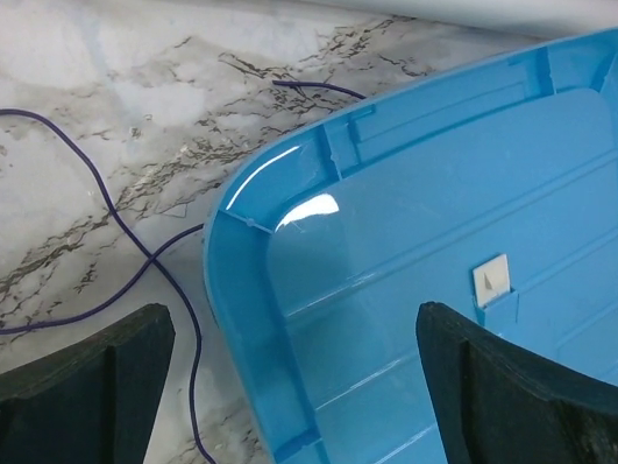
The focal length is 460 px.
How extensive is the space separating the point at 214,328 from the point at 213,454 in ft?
0.183

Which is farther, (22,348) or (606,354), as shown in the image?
(606,354)

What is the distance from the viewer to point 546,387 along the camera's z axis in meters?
0.071

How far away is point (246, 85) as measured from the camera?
0.651 ft

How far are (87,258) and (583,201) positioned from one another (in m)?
0.225

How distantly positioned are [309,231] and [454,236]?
0.066m

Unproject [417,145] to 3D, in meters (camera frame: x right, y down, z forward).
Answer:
(0.042, -0.034, 0.179)

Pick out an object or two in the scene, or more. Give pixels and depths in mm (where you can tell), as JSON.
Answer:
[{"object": "purple cable", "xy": [118, 218]}, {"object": "blue lid", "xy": [403, 231], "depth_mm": 182}]

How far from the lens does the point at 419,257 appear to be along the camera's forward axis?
7.35 inches

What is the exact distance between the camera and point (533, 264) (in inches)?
8.34

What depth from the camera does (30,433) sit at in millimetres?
69

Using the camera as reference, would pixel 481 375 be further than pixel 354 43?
No

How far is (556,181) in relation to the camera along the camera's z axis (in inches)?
8.30

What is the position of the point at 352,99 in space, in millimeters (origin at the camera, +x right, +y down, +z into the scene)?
(21, -63, 220)

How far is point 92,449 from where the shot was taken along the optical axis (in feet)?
0.287

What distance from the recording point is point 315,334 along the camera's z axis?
17.6 cm

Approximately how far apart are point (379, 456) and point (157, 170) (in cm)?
15.5

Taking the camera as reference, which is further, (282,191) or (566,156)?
(566,156)
